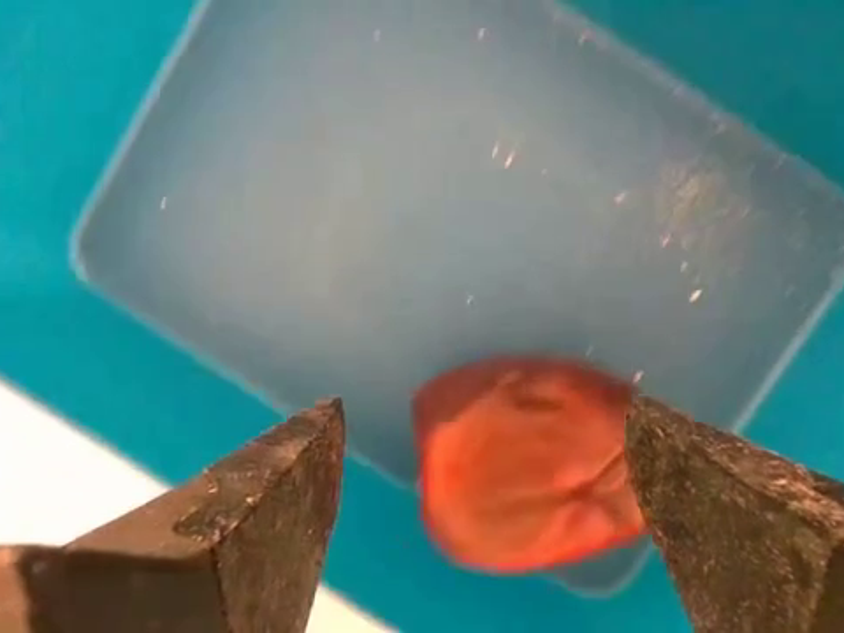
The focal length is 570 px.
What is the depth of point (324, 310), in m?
0.197
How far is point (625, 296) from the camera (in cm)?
19.2
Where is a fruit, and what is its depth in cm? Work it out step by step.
Position in the image: (521, 461)
Endpoints: (519, 358), (536, 570)
Size in the image = sqrt((536 - 519)^2 + (570 - 358)^2) = 213 px
Physical size ≈ 5.5 cm
Depth = focal length * physical size / size in the image = 570 * 5.5 / 213 = 14.7 cm
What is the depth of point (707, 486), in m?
0.079
